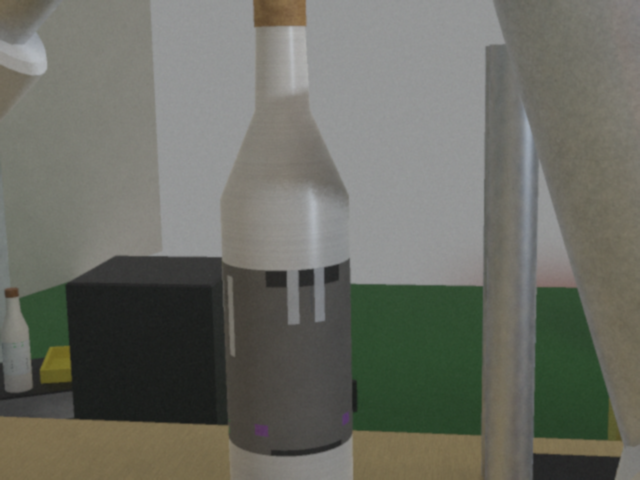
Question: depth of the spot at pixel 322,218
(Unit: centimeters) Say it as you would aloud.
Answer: fifty-six centimetres

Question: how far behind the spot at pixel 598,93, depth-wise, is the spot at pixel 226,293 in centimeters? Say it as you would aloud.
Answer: thirty-seven centimetres

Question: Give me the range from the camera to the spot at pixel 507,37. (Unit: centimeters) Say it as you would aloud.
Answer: twenty-three centimetres

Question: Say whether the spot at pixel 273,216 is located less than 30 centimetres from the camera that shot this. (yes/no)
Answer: no

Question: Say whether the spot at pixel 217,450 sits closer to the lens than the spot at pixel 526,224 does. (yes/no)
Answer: no

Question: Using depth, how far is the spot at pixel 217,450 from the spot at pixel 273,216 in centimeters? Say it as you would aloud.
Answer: twenty-two centimetres

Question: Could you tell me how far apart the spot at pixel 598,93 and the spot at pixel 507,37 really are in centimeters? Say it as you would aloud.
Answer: three centimetres

